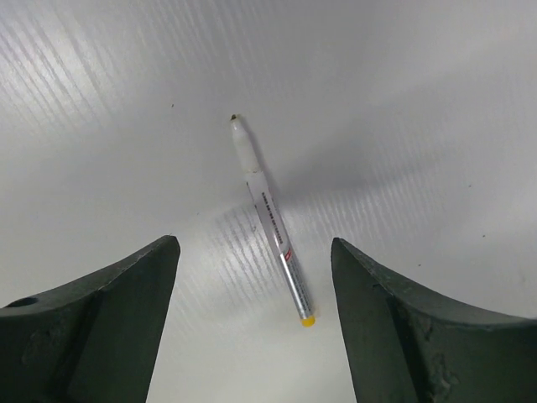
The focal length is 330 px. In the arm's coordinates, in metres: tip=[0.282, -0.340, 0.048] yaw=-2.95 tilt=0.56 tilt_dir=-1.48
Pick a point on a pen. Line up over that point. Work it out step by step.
Pen: pixel (256, 180)
Where the gripper would land: (267, 221)
Error right in the picture ≈ -0.006 m
Error up in the picture ≈ 0.023 m
Picture right, in the arm's axes = (cos(yaw), sin(yaw)) = (cos(-2.95), sin(-2.95)) = (-0.982, -0.190)
Picture up, in the arm's axes = (-sin(yaw), cos(yaw)) = (0.190, -0.982)
Move = error right × picture right + error up × picture up = -0.006 × (-0.982, -0.190) + 0.023 × (0.190, -0.982) = (0.010, -0.021) m
New position = tip + move = (0.282, -0.340) + (0.010, -0.021) = (0.292, -0.361) m
Distance to move = √(0.010² + (-0.021)²) = 0.023 m
Lined up before the move (within 0.02 m)? 0.023 ≥ 0.02, so no
